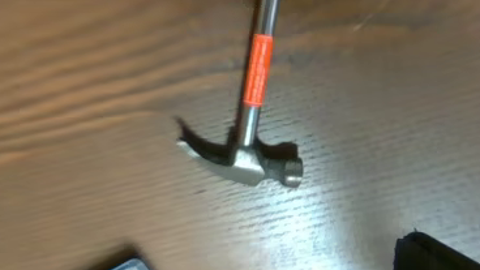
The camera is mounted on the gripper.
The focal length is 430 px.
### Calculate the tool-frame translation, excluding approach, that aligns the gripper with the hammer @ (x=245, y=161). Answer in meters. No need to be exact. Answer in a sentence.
The alignment correction needed for the hammer @ (x=245, y=161) in the tool frame is 0.03m to the right and 0.05m down.

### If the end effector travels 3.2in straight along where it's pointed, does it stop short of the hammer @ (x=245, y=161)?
Yes.

